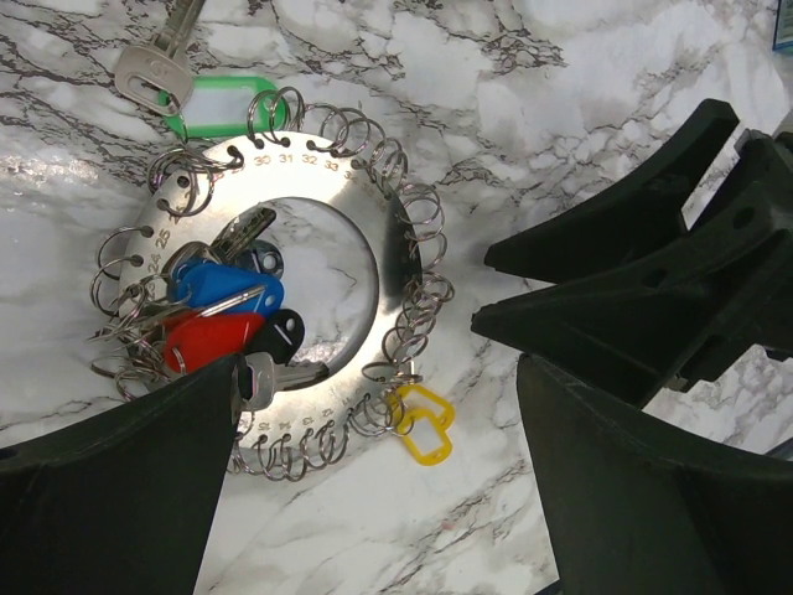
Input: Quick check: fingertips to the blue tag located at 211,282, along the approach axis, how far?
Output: 4.4 centimeters
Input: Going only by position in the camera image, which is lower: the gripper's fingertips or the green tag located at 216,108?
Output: the gripper's fingertips
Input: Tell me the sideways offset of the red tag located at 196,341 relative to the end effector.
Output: 7.0 centimeters left
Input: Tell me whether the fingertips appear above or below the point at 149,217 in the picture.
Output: below
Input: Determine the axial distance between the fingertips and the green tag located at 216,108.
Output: 10.1 centimeters
